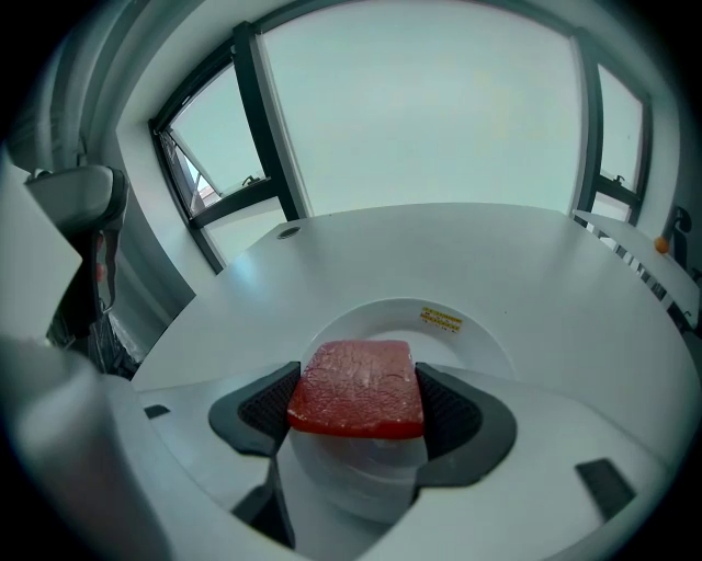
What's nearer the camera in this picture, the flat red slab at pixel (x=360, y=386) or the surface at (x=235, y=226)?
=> the flat red slab at pixel (x=360, y=386)
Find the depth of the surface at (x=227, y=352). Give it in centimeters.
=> 13.9 centimeters
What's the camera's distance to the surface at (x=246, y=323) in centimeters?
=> 16.8 centimeters
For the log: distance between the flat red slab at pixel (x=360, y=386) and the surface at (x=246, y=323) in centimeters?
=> 15.7 centimeters
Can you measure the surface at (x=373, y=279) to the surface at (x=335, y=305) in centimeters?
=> 5.3 centimeters
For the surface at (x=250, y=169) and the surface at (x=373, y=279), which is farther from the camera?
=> the surface at (x=250, y=169)
